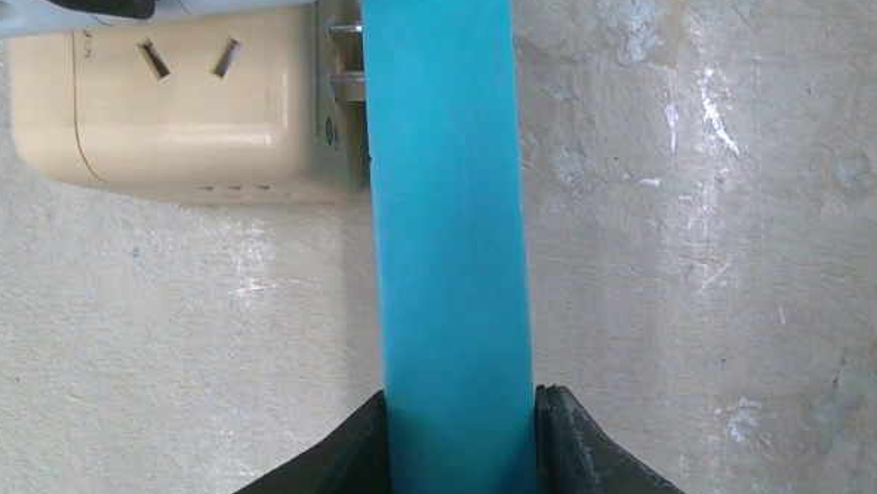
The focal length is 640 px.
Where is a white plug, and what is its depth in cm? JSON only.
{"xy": [188, 113], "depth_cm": 11.9}
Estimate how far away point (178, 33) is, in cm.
11.8
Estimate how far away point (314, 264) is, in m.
0.18
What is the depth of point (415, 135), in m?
0.13
